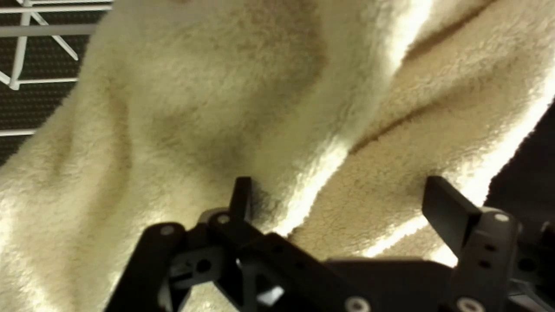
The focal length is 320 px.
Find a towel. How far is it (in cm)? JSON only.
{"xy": [182, 108], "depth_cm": 14.0}
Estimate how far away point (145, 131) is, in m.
0.147
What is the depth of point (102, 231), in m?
0.180
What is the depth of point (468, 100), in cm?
14.5
